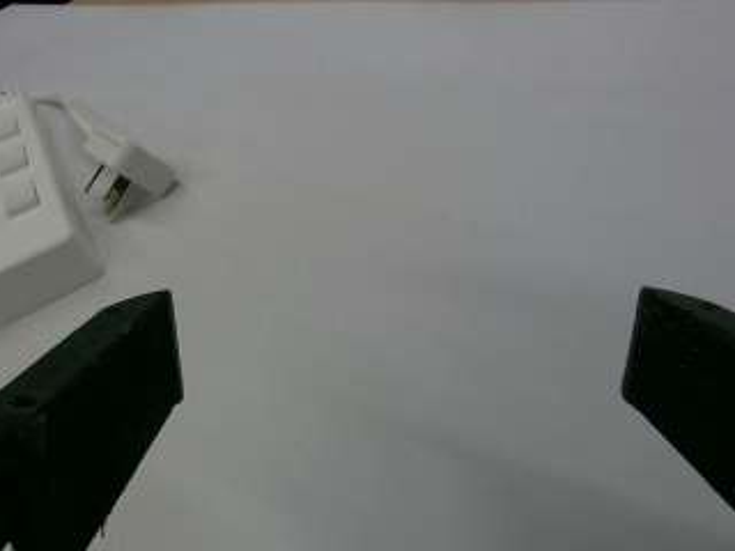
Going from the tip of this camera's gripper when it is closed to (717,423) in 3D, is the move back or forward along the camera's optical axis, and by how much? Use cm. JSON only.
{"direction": "back", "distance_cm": 3.5}

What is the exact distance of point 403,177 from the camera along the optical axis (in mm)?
234

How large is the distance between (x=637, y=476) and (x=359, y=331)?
0.092 meters

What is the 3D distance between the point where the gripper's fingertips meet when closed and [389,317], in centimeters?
6.5

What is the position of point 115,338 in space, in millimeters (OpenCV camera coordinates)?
(-38, 10, 74)

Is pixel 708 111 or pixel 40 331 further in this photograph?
pixel 708 111

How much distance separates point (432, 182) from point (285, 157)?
8.2 centimetres

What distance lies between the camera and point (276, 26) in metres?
0.397

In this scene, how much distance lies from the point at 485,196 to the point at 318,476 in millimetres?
135

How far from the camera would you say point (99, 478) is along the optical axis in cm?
6.8

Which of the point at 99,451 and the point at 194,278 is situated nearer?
the point at 99,451

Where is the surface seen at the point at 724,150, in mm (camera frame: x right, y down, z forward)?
(152, -53, 215)

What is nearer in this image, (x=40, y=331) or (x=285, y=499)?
(x=285, y=499)

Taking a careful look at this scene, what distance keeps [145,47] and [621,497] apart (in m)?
0.454

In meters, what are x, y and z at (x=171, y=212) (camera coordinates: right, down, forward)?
(-0.096, -0.031, 0.241)

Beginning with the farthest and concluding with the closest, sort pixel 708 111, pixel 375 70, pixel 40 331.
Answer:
pixel 375 70
pixel 708 111
pixel 40 331

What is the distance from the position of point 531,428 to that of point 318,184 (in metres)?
0.148

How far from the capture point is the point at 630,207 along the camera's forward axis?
0.198m

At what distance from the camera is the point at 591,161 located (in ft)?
0.730

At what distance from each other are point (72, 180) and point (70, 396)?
0.261m

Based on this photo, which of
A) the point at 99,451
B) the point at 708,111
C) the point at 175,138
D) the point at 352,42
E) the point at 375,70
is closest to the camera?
the point at 99,451

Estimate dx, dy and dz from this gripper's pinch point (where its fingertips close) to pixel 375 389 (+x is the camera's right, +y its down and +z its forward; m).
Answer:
(-0.004, 0.028, 0.046)

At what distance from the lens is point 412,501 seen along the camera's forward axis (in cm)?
13.3

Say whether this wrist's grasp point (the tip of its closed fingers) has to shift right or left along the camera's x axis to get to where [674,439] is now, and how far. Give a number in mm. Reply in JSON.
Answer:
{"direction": "right", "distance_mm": 46}

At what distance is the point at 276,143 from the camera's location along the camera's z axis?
0.272m

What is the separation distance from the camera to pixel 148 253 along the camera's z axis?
22.2 centimetres

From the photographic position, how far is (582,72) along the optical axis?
27.7 cm
